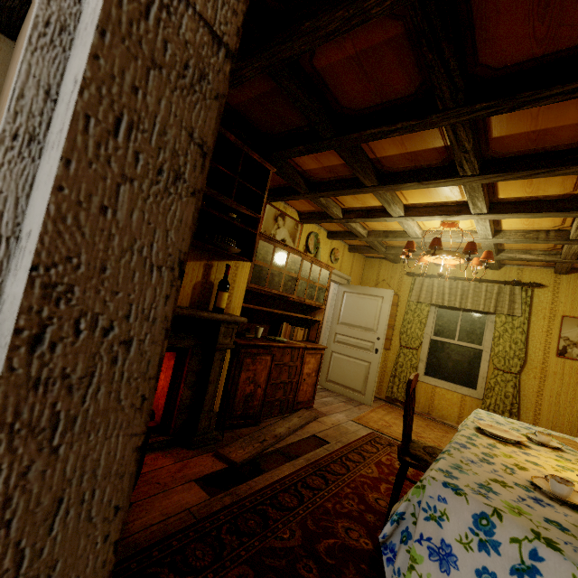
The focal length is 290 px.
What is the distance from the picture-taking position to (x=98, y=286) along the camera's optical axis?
46 centimetres

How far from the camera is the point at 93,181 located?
43 centimetres

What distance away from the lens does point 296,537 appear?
182 centimetres

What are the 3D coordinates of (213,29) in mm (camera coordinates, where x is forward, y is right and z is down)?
(550, -144, -494)

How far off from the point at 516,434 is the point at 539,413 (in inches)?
136

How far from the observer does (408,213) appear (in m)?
3.52

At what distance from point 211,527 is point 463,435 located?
5.38 feet

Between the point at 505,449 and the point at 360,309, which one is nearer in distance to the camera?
the point at 505,449

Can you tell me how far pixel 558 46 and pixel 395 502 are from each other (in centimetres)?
275

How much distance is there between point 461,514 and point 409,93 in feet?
7.33

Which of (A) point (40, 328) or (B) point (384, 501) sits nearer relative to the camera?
(A) point (40, 328)

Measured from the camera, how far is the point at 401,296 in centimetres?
593

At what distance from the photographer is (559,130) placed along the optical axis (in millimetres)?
1901

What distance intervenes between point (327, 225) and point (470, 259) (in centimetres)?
233

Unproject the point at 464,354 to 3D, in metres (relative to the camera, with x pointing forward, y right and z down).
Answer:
(5.16, 3.14, 1.17)

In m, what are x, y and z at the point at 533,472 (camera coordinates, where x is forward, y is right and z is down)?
(1.42, 1.20, 0.90)

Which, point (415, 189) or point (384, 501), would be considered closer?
point (384, 501)

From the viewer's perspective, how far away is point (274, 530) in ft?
6.05

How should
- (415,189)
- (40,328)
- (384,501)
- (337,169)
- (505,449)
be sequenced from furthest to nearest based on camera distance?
(337,169) > (415,189) > (384,501) > (505,449) > (40,328)

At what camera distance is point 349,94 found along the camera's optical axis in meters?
1.97

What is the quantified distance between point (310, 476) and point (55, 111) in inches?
114

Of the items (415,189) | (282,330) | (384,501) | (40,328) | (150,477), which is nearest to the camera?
(40,328)

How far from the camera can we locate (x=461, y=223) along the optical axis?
3.69 meters
